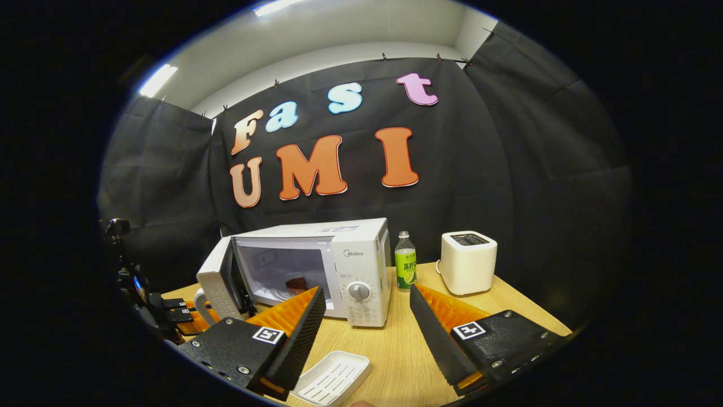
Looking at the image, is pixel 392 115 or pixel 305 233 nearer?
pixel 305 233

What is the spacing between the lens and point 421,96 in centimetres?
67.8

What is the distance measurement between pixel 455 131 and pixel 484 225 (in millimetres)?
491

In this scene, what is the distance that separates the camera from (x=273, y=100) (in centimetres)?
81.1

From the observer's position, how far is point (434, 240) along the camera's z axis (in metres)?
0.704

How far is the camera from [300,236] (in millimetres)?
359

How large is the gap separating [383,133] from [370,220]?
449 millimetres

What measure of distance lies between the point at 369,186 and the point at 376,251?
472 millimetres

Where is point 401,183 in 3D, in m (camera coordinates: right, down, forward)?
(0.155, -0.114, 0.713)

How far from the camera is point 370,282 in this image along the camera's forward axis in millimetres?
304

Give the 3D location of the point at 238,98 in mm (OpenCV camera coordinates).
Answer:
(-1009, -1004, 894)

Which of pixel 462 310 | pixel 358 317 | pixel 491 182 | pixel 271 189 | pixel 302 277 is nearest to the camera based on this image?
pixel 462 310

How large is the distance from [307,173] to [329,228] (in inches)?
17.54

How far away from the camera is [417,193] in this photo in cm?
70.6

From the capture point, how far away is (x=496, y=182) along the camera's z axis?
2.080ft

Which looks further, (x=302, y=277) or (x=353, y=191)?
(x=353, y=191)

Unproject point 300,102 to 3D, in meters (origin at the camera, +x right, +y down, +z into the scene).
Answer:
(-0.351, -0.662, 0.777)

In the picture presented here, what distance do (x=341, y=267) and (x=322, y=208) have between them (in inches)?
19.58

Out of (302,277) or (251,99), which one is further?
(251,99)

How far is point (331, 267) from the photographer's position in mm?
343

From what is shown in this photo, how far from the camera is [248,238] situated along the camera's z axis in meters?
0.393

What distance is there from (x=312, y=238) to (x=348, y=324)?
0.864 feet

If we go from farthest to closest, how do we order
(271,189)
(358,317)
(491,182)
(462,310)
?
(271,189) → (491,182) → (358,317) → (462,310)
